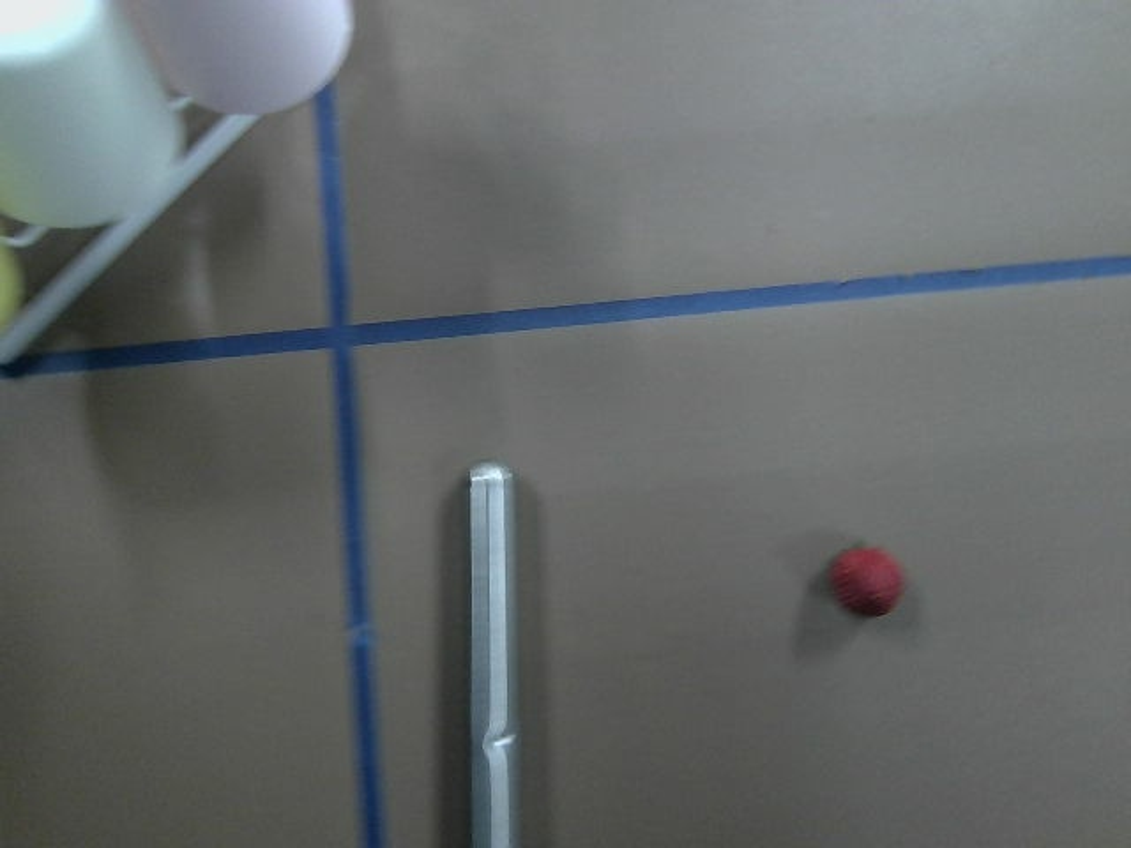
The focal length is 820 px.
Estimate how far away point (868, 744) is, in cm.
37.4
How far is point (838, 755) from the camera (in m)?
0.373
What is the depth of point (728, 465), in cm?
37.9
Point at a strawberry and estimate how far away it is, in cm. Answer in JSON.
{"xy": [866, 575], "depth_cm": 34.9}
